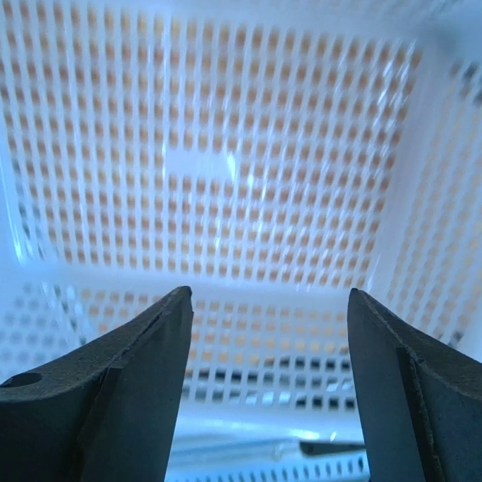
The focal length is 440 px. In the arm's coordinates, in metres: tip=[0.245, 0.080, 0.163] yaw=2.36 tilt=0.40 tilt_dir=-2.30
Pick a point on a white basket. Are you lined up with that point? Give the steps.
White basket: pixel (276, 152)
Where the gripper would land: (277, 164)
Error right in the image: about -0.001 m
Error up in the image: about 0.007 m
Image right, in the arm's axes = (cos(yaw), sin(yaw)) = (cos(2.36), sin(2.36)) = (-0.710, 0.704)
Image up, in the arm's axes = (-sin(yaw), cos(yaw)) = (-0.704, -0.710)
Move = error right * image right + error up * image up = -0.001 * (-0.710, 0.704) + 0.007 * (-0.704, -0.710) = (-0.004, -0.006) m
Target = tip + move = (0.245, 0.080) + (-0.004, -0.006) = (0.241, 0.074) m
Distance to move = sqrt((-0.004)^2 + (-0.006)^2) = 0.007 m
Lined up (within 0.02 m)? 0.007 < 0.02, so yes
